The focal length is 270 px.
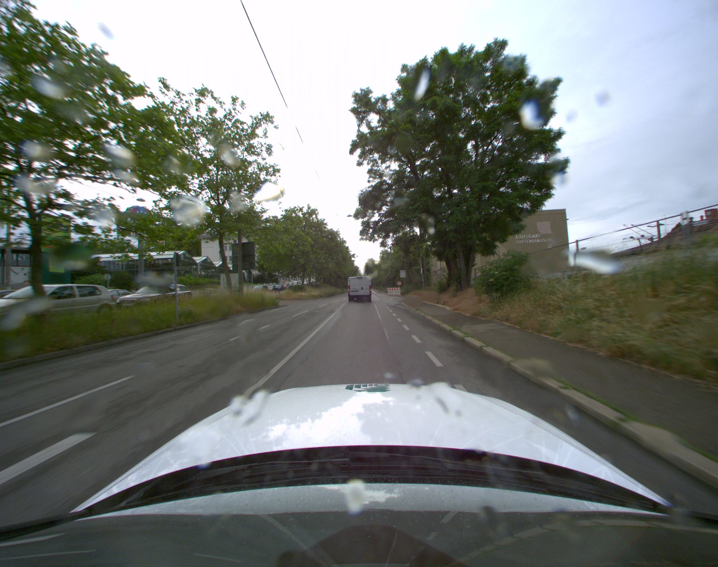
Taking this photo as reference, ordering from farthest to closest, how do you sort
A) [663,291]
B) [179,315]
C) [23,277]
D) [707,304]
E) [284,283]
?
[284,283] > [23,277] > [179,315] > [663,291] > [707,304]

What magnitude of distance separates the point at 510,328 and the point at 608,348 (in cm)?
287

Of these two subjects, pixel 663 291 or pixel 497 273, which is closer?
pixel 663 291

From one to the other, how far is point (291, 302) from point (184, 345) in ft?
63.9

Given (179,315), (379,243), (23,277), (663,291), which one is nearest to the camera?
(663,291)

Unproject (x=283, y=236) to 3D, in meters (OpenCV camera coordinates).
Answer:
(-5.62, -3.14, 18.83)

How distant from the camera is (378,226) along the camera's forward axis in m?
20.7

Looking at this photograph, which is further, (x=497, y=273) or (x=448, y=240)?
(x=448, y=240)

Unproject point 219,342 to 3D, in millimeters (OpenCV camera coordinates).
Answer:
(-4242, 1739, 7865)

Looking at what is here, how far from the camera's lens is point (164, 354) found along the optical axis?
261 inches

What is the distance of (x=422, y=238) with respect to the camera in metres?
22.0

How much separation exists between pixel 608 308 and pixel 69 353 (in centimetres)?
1284

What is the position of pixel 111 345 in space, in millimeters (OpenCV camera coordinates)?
(-7543, 1866, 8013)

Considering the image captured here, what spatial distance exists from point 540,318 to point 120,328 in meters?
12.7

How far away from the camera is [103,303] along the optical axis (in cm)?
1085

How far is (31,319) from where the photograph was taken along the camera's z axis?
23.8 feet

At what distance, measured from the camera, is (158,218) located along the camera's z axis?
15264mm

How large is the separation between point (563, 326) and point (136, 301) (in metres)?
14.5

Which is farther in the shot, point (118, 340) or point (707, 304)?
point (118, 340)

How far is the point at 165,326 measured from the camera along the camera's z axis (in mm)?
10384

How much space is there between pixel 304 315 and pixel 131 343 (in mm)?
6970

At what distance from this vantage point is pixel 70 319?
7.97 metres

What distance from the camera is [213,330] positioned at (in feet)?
33.5
